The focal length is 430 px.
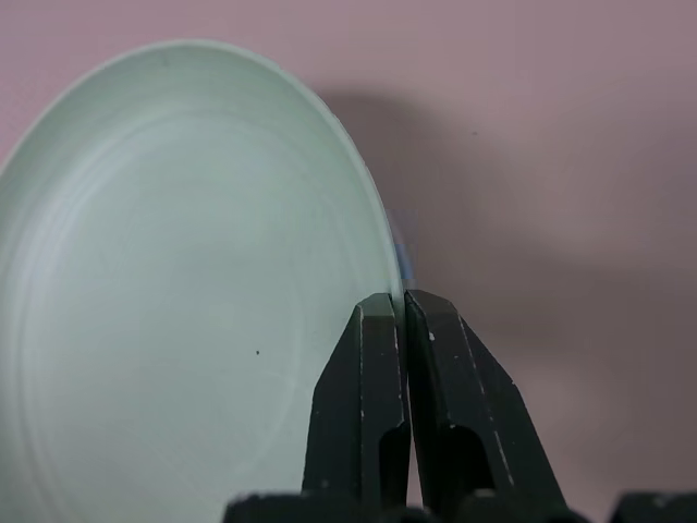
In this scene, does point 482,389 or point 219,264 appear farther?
point 219,264

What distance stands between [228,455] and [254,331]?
0.038 m

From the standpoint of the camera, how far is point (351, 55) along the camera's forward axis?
18.1 cm

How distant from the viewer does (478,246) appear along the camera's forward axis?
151 millimetres

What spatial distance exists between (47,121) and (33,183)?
0.088 feet

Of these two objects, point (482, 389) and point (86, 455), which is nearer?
point (482, 389)

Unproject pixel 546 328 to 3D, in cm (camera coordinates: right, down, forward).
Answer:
(6.7, 2.2, 14.2)

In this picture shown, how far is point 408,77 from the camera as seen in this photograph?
0.563ft

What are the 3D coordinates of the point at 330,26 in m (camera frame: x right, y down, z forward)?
(-0.006, -0.105, 0.188)

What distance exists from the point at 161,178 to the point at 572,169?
14.8 cm

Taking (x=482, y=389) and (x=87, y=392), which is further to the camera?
(x=87, y=392)

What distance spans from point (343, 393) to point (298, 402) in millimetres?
57

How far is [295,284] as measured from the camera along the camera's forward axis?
0.415ft

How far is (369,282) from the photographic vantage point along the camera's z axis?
0.113 m

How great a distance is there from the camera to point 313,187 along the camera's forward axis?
12.7 cm

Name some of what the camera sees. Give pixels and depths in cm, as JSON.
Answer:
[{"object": "green plate", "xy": [164, 328], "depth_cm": 14.6}]

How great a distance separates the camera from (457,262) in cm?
15.1

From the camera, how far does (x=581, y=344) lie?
139 millimetres
